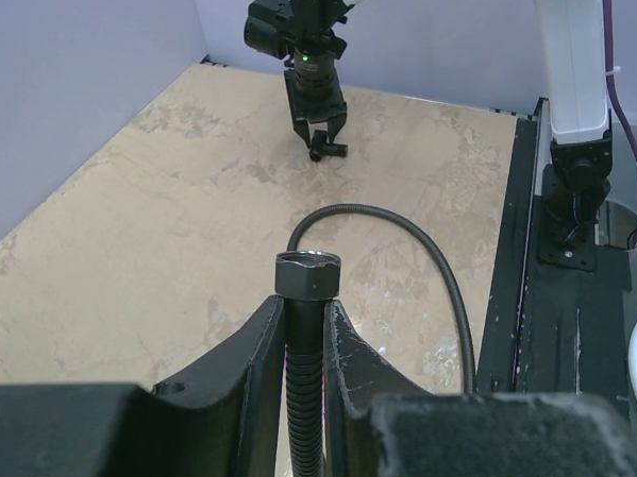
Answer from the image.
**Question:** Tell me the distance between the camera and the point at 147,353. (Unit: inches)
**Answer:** 19.7 in

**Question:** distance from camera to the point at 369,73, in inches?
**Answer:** 34.1 in

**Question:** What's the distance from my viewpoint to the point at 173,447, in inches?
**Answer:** 1.8 in

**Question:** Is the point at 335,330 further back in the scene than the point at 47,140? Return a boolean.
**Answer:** false

